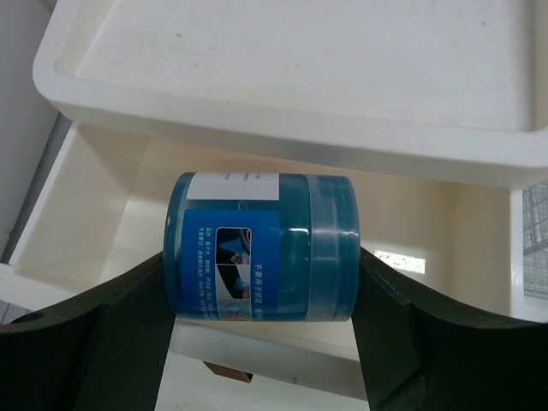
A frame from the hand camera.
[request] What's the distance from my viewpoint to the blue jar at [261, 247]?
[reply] From the viewpoint of this photo, the blue jar at [261, 247] is 4.4 inches away.
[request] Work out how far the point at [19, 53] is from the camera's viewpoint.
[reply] In camera coordinates, the point at [19, 53] has a depth of 20.4 inches.
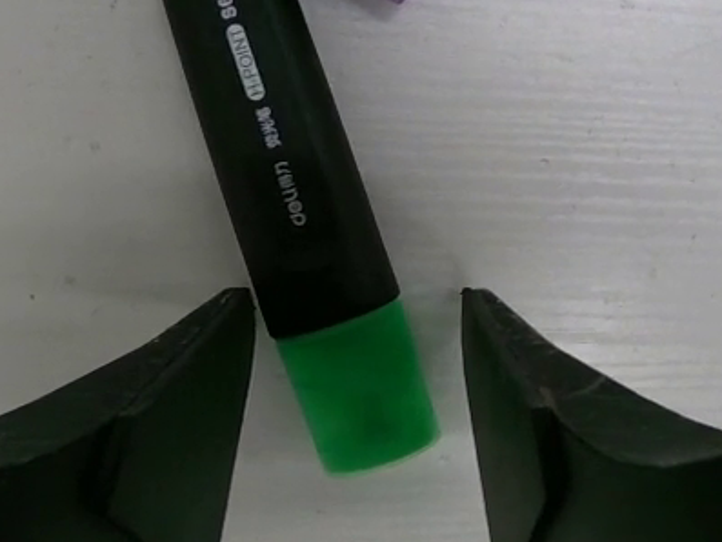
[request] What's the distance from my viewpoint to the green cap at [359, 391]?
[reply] From the viewpoint of this photo, the green cap at [359, 391] is 5.5 inches away.
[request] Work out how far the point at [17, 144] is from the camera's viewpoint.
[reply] In camera coordinates, the point at [17, 144] has a depth of 5.6 inches.
